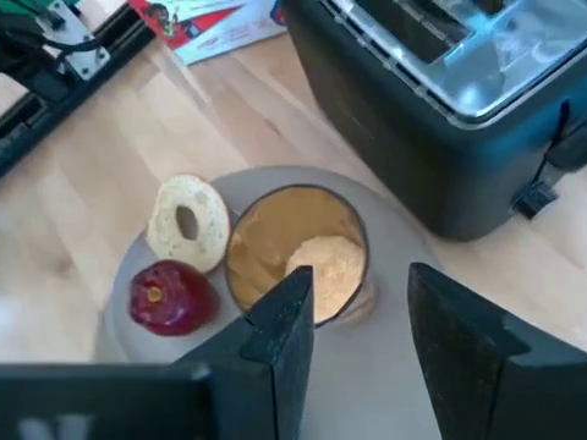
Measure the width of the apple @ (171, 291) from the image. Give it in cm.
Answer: The apple @ (171, 291) is approximately 7.5 cm in width.
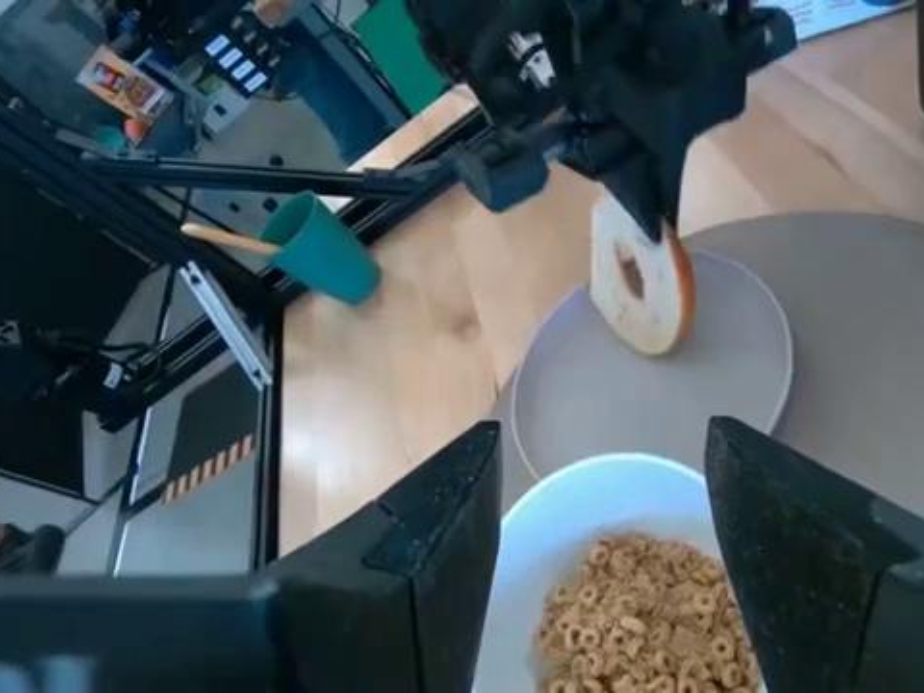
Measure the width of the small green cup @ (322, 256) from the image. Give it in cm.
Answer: The small green cup @ (322, 256) is approximately 6.7 cm in width.
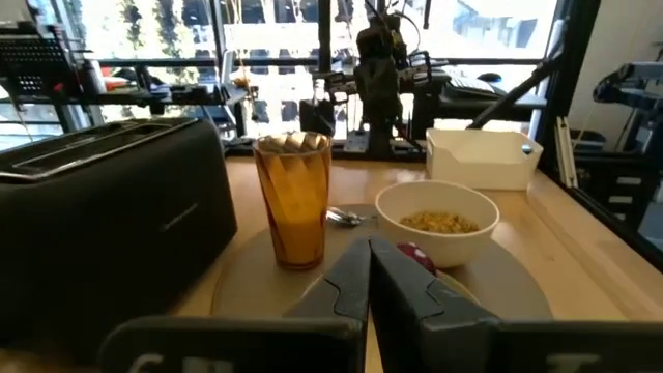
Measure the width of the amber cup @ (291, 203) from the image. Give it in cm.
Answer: The amber cup @ (291, 203) is approximately 7.1 cm in width.
